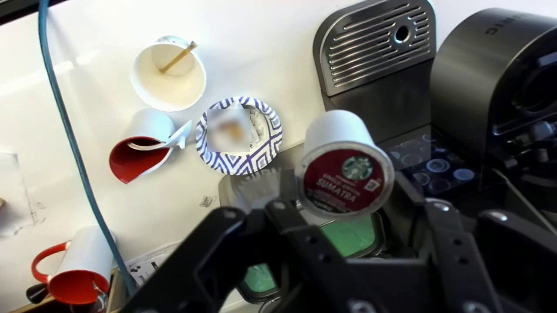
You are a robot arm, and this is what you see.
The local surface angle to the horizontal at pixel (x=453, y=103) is 88°.
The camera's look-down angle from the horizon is 55°.
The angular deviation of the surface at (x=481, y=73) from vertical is 2°.
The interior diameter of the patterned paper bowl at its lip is 0.137 m.
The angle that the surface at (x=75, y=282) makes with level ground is 31°.
